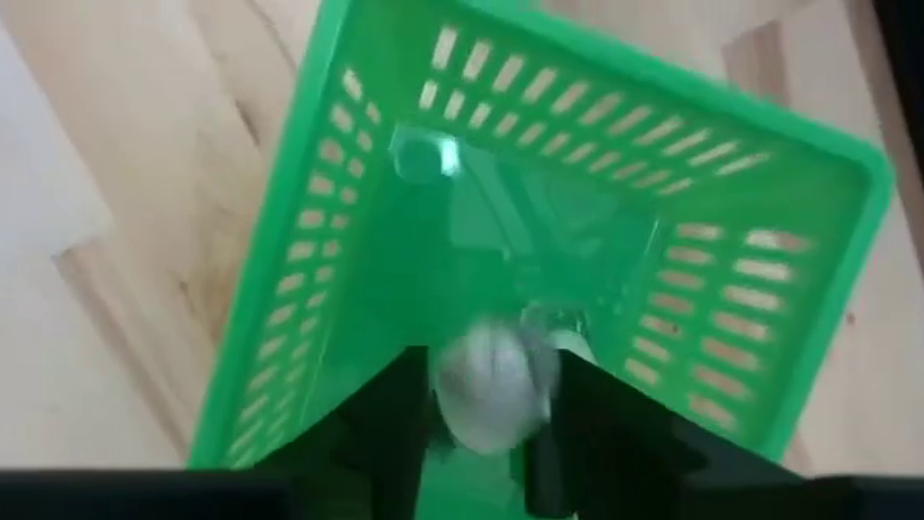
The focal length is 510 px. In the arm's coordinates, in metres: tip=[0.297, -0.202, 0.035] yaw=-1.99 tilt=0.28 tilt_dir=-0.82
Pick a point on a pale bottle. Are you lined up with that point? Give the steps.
Pale bottle: pixel (488, 391)
Spot straight below the gripper: (489, 367)
Error right in the picture ≈ -0.002 m
Error up in the picture ≈ -0.002 m
Picture right, in the arm's axes = (cos(yaw), sin(yaw)) = (cos(-1.99), sin(-1.99)) = (-0.407, -0.913)
Picture up, in the arm's axes = (-sin(yaw), cos(yaw)) = (0.913, -0.407)
Move = error right · picture right + error up · picture up = -0.002 · (-0.407, -0.913) + (-0.002) · (0.913, -0.407) = (-0.001, 0.003) m
New position = tip + move = (0.297, -0.202) + (-0.001, 0.003) = (0.296, -0.199) m
Distance to move = √((-0.001)² + 0.003²) = 0.003 m
Lined up (within 0.02 m)? 0.003 < 0.02, so yes
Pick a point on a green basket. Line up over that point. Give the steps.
Green basket: pixel (318, 265)
Spot straight below the gripper: (489, 367)
Error right in the picture ≈ -0.038 m
Error up in the picture ≈ 0.020 m
Picture right, in the arm's axes = (cos(yaw), sin(yaw)) = (cos(-1.99), sin(-1.99)) = (-0.407, -0.913)
Picture up, in the arm's axes = (-sin(yaw), cos(yaw)) = (0.913, -0.407)
Move = error right · picture right + error up · picture up = -0.038 · (-0.407, -0.913) + 0.020 · (0.913, -0.407) = (0.034, 0.027) m
New position = tip + move = (0.297, -0.202) + (0.034, 0.027) = (0.331, -0.175) m
Distance to move = √(0.034² + 0.027²) = 0.043 m
Lined up before the move (within 0.02 m)? 0.043 ≥ 0.02, so no
